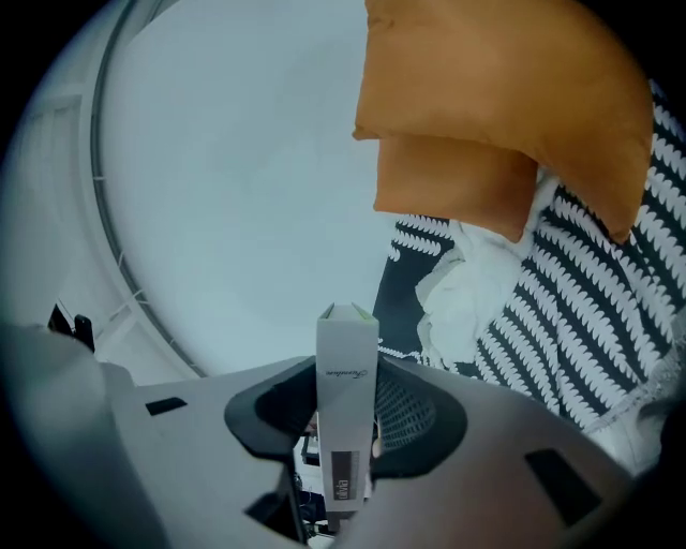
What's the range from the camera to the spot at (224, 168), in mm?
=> 492 millimeters
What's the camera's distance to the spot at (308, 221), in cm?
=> 60.1 centimeters
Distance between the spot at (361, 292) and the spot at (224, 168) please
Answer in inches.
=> 31.7 inches
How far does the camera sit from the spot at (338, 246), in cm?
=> 64.7 centimeters
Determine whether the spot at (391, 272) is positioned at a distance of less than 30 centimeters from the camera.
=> No
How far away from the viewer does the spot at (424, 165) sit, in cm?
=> 31.4 centimeters
